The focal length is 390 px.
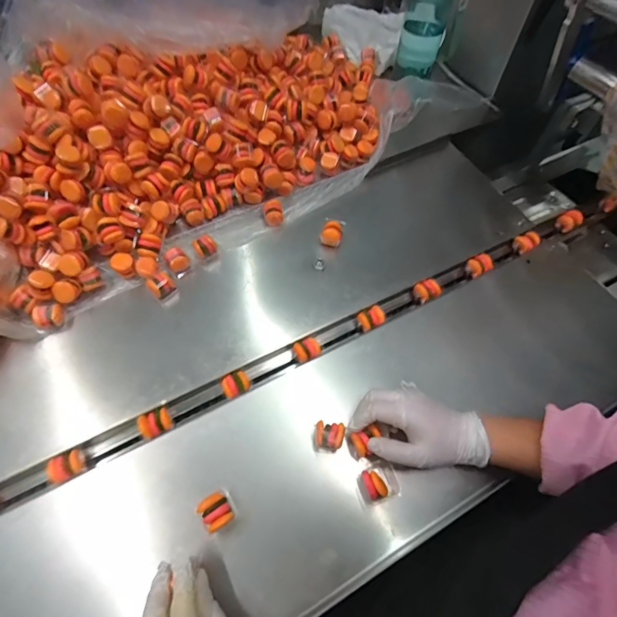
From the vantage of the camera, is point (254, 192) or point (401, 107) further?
point (401, 107)

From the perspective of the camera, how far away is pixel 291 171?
63.2 centimetres

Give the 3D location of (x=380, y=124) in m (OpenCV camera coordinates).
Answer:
(0.123, -0.315, 0.671)

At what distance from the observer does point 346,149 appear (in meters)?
0.657

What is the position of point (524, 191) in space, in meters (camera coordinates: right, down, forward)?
(0.403, -0.218, 0.729)

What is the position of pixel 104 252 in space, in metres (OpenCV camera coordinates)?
(-0.292, -0.081, 0.562)

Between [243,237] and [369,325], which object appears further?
[243,237]

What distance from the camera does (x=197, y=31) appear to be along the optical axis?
2.024ft

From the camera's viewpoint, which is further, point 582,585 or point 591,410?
point 591,410

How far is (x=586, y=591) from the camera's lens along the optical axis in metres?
0.203

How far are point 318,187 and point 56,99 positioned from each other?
0.393m

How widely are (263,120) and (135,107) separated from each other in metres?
0.186

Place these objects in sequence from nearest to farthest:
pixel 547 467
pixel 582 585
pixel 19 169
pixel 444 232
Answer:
pixel 582 585, pixel 547 467, pixel 19 169, pixel 444 232

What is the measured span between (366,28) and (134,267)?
0.693 m

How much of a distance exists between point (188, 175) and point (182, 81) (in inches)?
5.47

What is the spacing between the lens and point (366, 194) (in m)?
0.746

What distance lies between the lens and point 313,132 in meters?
0.670

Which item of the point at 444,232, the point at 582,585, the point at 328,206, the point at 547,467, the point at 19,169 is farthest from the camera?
the point at 444,232

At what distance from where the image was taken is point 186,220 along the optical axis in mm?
588

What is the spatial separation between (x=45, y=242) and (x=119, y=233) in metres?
0.103

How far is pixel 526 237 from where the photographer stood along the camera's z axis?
0.628m

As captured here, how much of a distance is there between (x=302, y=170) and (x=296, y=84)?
0.147 meters

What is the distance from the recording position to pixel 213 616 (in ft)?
1.131
